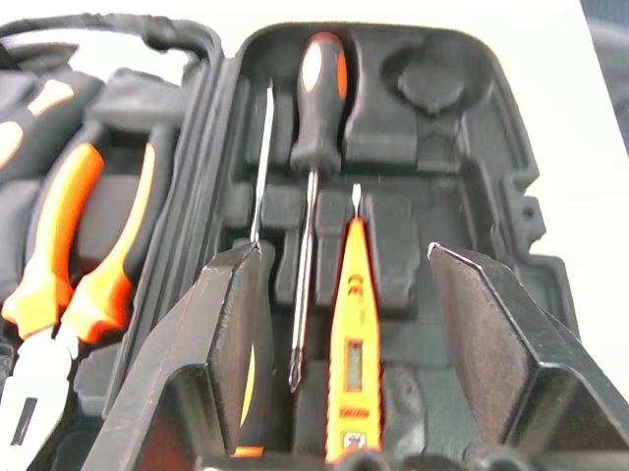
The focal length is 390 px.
[request] At which pixel can you see the slim orange screwdriver, and how far away, in cm?
[reply] (352, 325), 13.4 cm
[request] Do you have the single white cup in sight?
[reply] No
